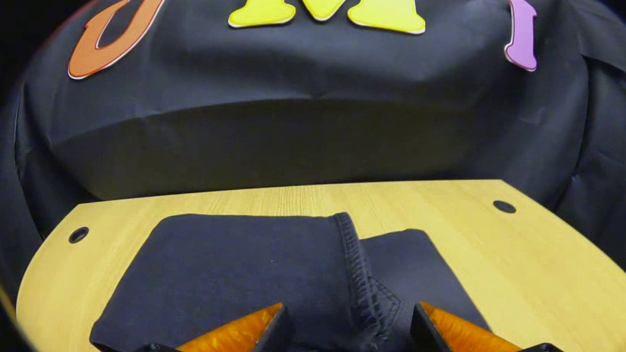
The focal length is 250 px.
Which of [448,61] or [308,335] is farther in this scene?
[448,61]

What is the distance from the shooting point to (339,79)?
1.250ft

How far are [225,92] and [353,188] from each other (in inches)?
11.99

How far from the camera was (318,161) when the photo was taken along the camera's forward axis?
44.9 cm

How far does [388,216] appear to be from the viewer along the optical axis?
1.202ft

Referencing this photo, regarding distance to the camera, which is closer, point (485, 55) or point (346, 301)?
point (346, 301)

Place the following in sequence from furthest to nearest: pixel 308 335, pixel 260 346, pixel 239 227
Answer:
pixel 239 227 → pixel 308 335 → pixel 260 346

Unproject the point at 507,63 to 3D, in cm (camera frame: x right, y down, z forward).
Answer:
(41.3, -32.4, 37.3)

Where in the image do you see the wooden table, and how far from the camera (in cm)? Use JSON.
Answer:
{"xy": [556, 277], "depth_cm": 19.3}

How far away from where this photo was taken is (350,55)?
0.36 metres

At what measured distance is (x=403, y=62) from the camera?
37.4cm

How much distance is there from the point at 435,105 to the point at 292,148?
288mm

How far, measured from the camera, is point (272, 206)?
1.322 feet

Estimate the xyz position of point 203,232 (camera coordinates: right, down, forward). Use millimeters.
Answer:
(-150, 79, 298)

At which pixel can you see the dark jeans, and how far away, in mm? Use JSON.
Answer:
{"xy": [235, 277], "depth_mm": 224}

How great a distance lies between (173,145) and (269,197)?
21.2 centimetres

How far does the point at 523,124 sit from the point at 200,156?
0.74 m

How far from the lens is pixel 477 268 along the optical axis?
0.23 meters

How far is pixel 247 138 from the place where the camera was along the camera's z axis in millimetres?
408
